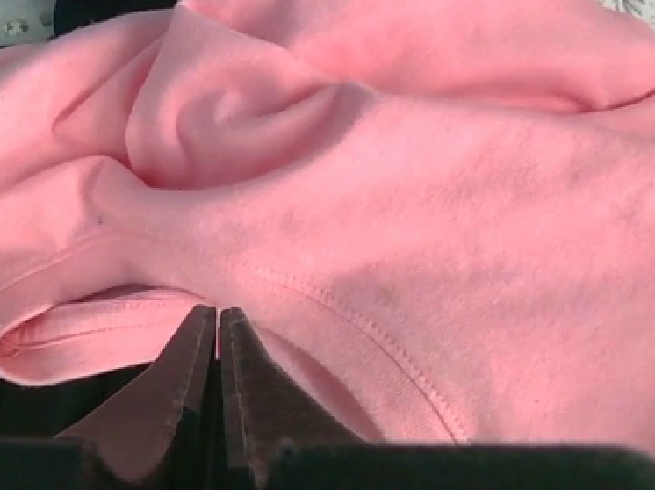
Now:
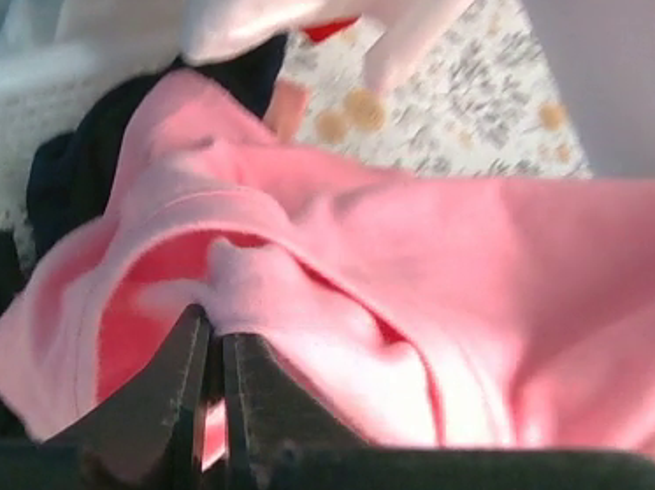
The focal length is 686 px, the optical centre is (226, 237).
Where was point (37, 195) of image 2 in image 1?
[73, 0]
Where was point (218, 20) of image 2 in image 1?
out of view
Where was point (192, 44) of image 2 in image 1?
out of view
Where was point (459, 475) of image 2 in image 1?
on the gripper
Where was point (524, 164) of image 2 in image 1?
out of view
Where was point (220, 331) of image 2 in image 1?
on the gripper
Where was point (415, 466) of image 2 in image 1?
on the gripper
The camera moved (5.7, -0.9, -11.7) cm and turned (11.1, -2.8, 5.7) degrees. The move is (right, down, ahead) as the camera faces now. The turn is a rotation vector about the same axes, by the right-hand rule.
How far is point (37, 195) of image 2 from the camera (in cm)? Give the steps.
Same point in image 1: (73, 0)
Lens distortion: small
Corrected for the turn = (73, 0) rotated by (-11.1, 2.8, -5.7) degrees = (99, 156)
Shift in x = 99 - 37 = 62 px
Pixels from centre = 99 - 226 = -127 px
Depth = (focal length * move right - pixels from centre * move ahead) / shift = (686 * 5.7 - (-127) * (-11.7)) / 62 = (3910.2 - 1485.9) / 62 = 2424.3 / 62 = 39.1 cm
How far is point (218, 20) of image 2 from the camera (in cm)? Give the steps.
Same point in image 1: out of view, so can't triangulate
Depth by eye ≈ 27.0 cm
